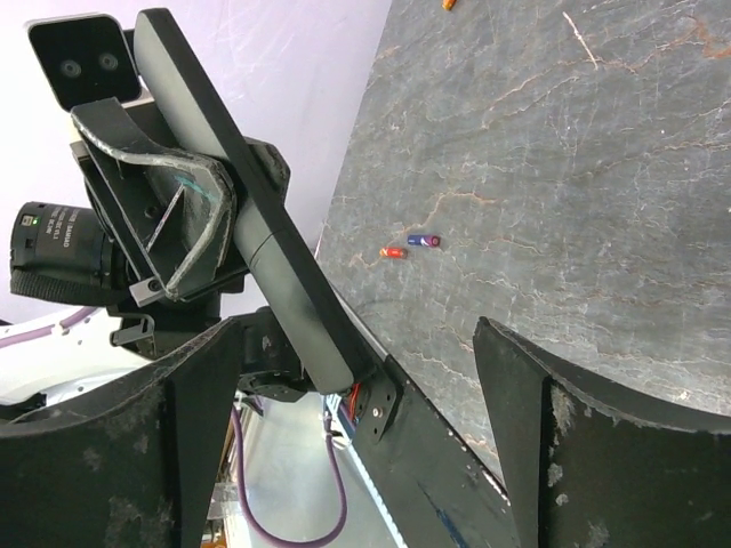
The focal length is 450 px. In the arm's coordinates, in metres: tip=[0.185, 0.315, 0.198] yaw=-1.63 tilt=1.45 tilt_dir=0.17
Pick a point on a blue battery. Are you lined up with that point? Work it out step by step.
Blue battery: pixel (425, 240)
Where the gripper would land if it went straight down: (356, 329)
Gap right in the picture ≈ -0.175 m, after correcting for the viewing angle (in raw pixels, the point is right of the landing spot)
Gap up in the picture ≈ 0.165 m
Picture right, in the arm's axes = (cos(yaw), sin(yaw)) = (cos(-1.63), sin(-1.63)) = (-0.059, -0.998)
Picture up, in the arm's axes = (-sin(yaw), cos(yaw)) = (0.998, -0.059)
Move = gap right · picture right + gap up · picture up = -0.175 · (-0.059, -0.998) + 0.165 · (0.998, -0.059) = (0.175, 0.165) m
Goal = tip + move = (0.185, 0.315) + (0.175, 0.165) = (0.360, 0.480) m
Distance to move = √(0.175² + 0.165²) = 0.241 m
Lined up (within 0.02 m)? 0.241 ≥ 0.02, so no
